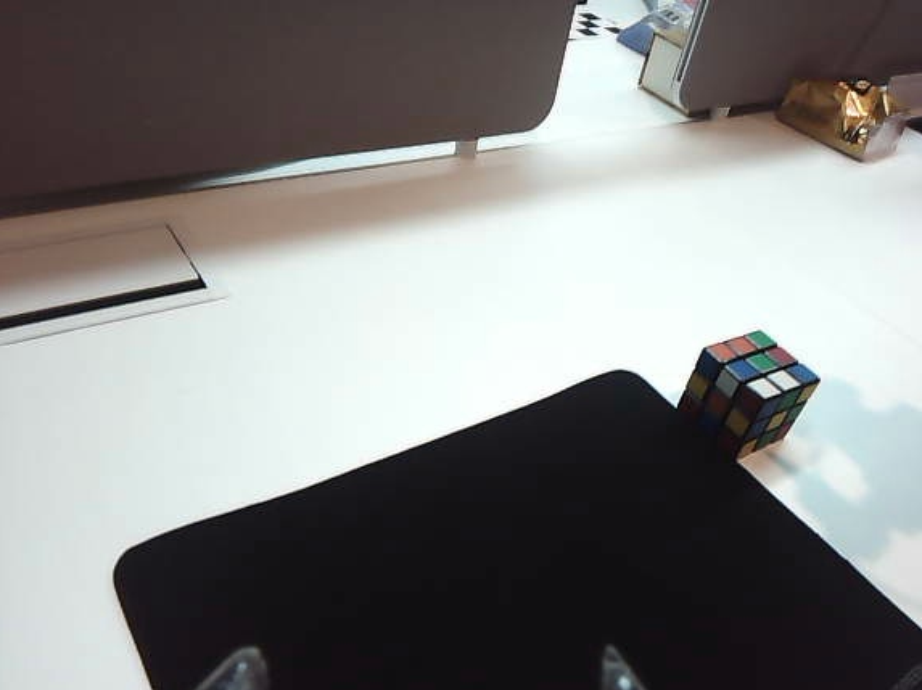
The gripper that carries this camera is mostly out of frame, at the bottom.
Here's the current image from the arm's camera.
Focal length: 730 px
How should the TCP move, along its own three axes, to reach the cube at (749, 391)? 16.5cm right, then 14.9cm down, then 34.5cm forward.
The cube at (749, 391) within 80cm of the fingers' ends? Yes.
